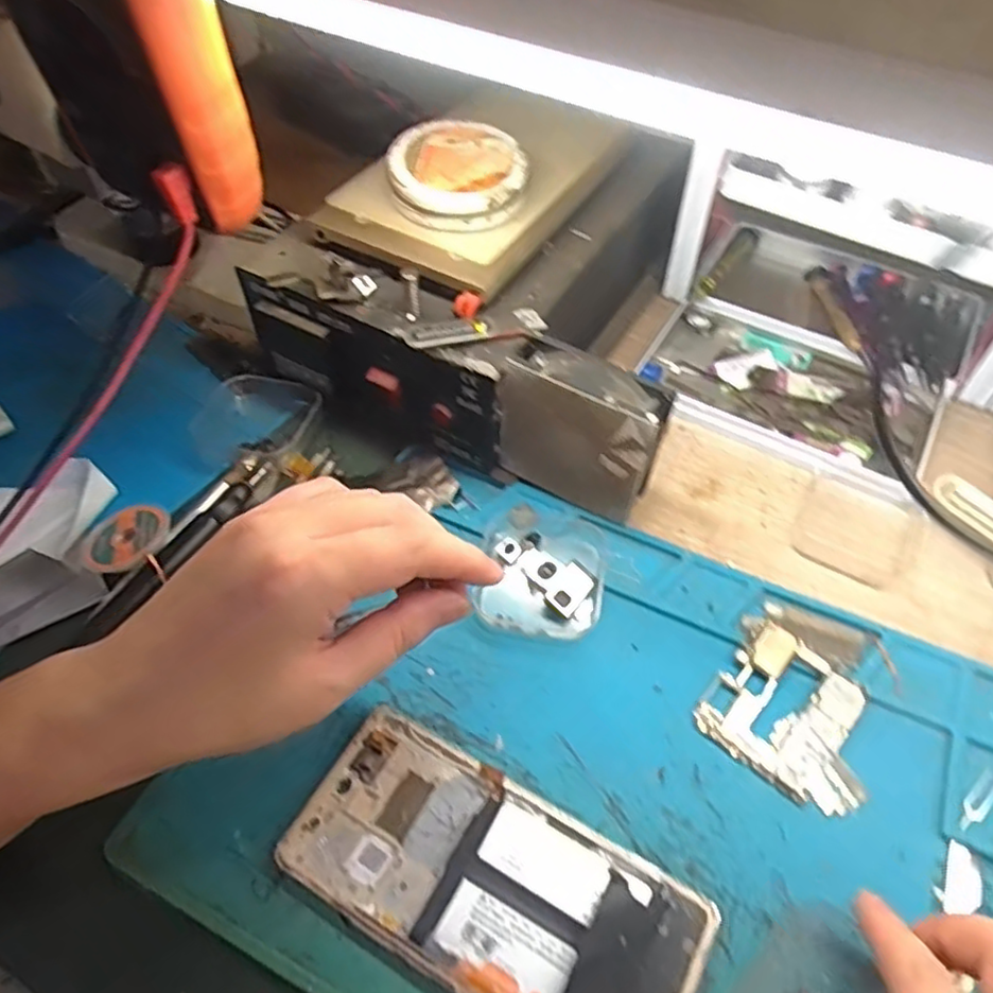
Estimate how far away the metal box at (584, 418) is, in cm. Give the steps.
Endpoints: (498, 384), (655, 459)
Actual span ≈ 9.1 cm
Apparent span = √((655 - 498)² + (459 - 384)²) = 174 px
Focal length ≈ 720 px
Depth = focal length · actual span / apparent span = 720 · 9.1 / 174 = 37.7 cm
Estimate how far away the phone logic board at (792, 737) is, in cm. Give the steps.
Endpoints: (708, 690), (865, 801)
Actual span ≈ 8.8 cm
Apparent span = √((865 - 708)² + (801 - 690)²) = 192 px
Depth = focal length · actual span / apparent span = 720 · 8.8 / 192 = 33.0 cm
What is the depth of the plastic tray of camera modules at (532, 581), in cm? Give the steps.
Endpoints: (527, 505), (527, 636)
Actual span ≈ 6.8 cm
Apparent span = 636 - 505 = 131 px
Depth = focal length · actual span / apparent span = 720 · 6.8 / 131 = 37.4 cm
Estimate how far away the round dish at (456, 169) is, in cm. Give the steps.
Endpoints: (386, 171), (530, 171)
Actual span ≈ 7.9 cm
Apparent span = 530 - 386 = 144 px
Depth = focal length · actual span / apparent span = 720 · 7.9 / 144 = 39.5 cm
